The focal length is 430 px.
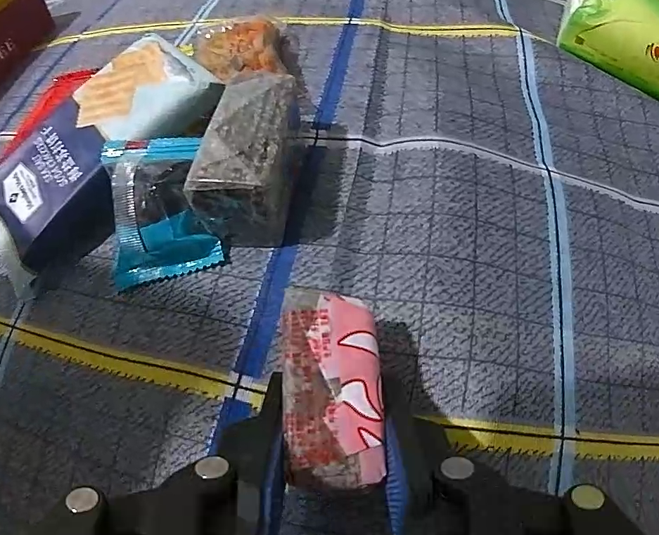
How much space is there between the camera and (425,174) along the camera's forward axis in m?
0.165

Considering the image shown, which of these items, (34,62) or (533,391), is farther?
(34,62)

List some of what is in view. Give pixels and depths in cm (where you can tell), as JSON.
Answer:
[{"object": "dark clear pack", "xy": [245, 157]}, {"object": "orange snack bag", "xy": [245, 44], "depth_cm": 18.7}, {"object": "pink-and-red wrapped snack", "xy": [333, 389], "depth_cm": 9.8}, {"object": "blue cookie packet", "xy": [161, 214], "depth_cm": 13.5}, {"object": "green tissue pack", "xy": [656, 52], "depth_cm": 17.2}, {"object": "light-blue cracker pack", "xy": [144, 86], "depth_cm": 15.4}]

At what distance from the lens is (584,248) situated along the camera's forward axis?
0.147 meters

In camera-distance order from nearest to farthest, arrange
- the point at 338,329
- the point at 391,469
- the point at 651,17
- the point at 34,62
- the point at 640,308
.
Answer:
the point at 391,469 < the point at 338,329 < the point at 640,308 < the point at 651,17 < the point at 34,62

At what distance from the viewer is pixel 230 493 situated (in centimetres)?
7.3

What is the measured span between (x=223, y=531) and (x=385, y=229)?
0.114 m

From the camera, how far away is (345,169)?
169 millimetres

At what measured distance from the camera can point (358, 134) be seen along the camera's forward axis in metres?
0.179

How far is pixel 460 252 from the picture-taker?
5.77 inches

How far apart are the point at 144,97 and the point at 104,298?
8.1 centimetres

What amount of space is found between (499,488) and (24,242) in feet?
0.575

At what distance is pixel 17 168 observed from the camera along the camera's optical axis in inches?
5.83

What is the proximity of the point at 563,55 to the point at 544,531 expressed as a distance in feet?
0.784

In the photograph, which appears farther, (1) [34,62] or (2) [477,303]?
(1) [34,62]

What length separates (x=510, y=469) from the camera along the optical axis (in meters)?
0.111

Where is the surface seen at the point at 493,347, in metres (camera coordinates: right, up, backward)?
(0.052, -0.026, -0.130)

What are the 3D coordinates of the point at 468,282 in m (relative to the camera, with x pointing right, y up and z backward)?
(0.047, -0.005, -0.141)
